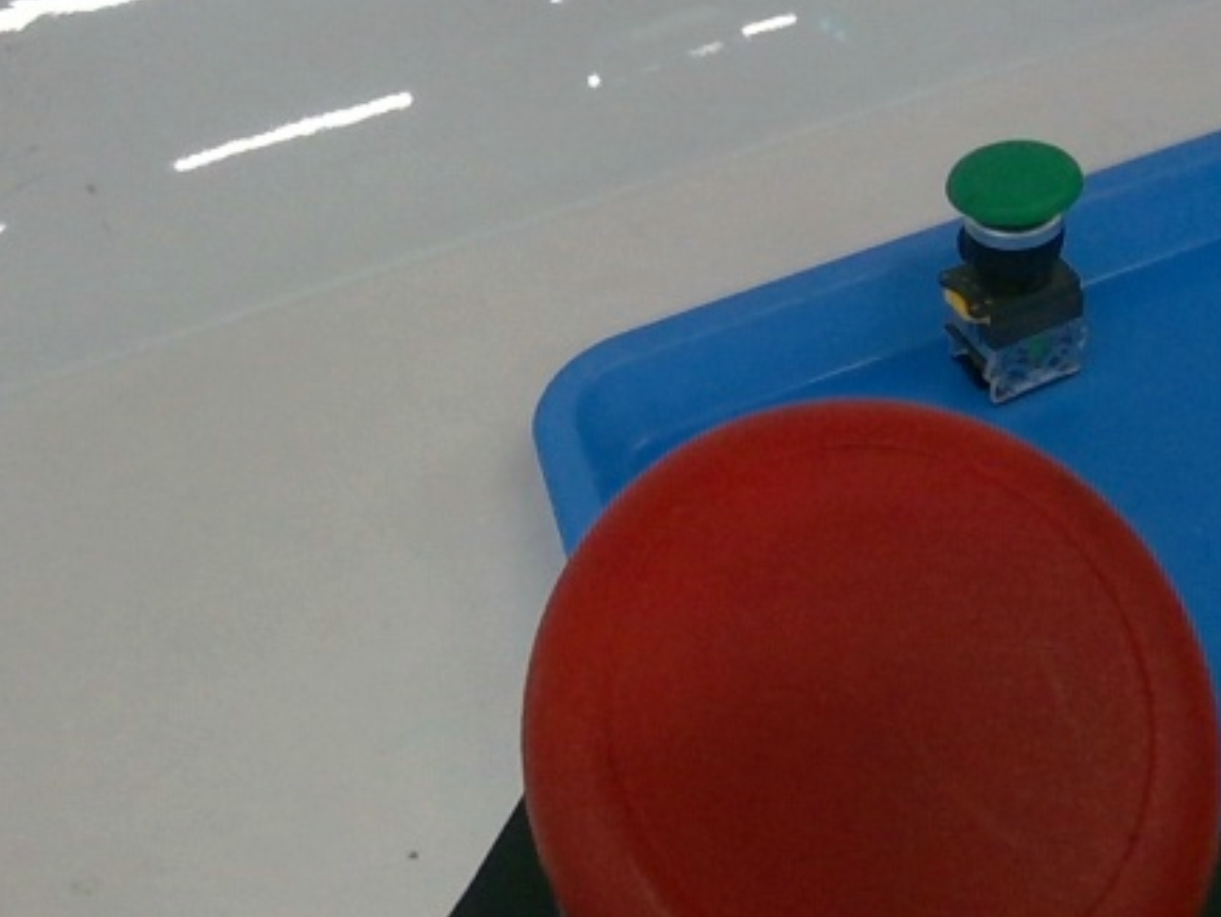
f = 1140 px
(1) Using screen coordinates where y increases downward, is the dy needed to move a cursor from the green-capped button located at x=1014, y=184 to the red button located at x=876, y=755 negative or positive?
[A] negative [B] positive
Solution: [B] positive
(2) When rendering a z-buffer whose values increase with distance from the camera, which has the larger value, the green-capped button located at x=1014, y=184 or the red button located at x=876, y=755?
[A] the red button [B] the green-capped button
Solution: [B] the green-capped button
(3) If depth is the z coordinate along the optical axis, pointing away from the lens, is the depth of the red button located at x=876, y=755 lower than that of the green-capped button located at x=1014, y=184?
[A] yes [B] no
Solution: [A] yes
